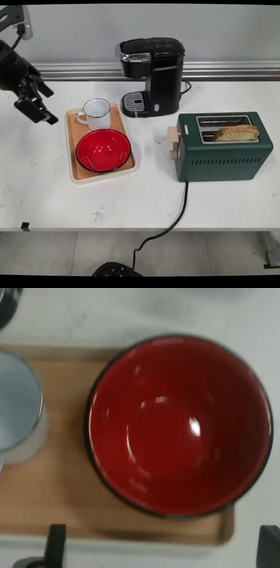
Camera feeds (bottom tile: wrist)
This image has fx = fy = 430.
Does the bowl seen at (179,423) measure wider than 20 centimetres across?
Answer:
No
